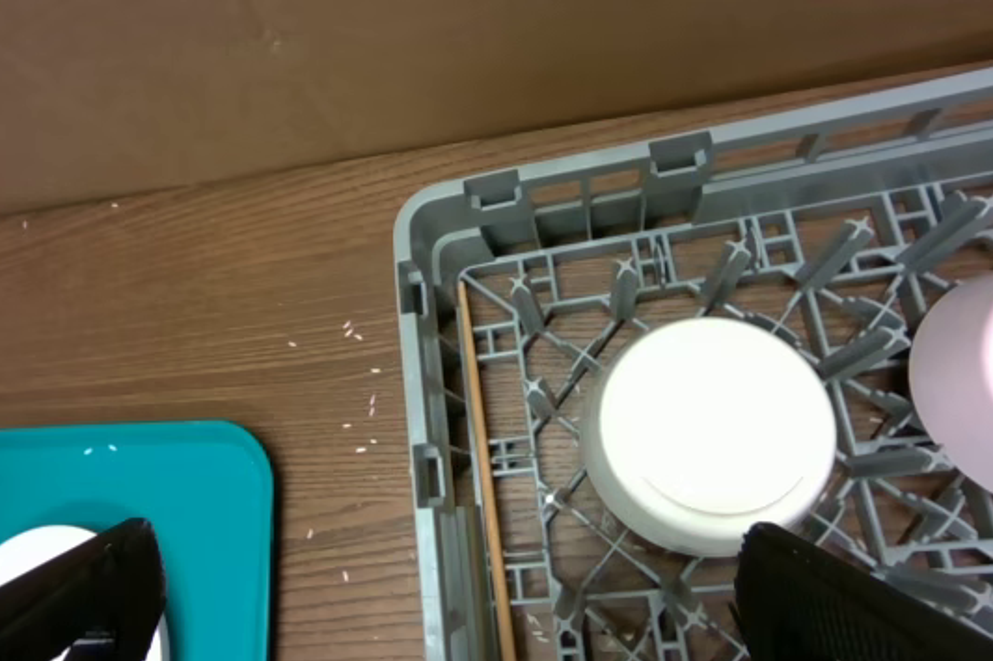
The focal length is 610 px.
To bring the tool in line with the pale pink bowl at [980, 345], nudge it right.
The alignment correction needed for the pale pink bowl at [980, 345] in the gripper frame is 22 centimetres to the right and 4 centimetres down.
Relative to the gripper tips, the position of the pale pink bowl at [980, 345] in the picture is higher.
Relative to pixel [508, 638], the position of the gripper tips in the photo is higher.
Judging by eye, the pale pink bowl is 25 centimetres from the camera.
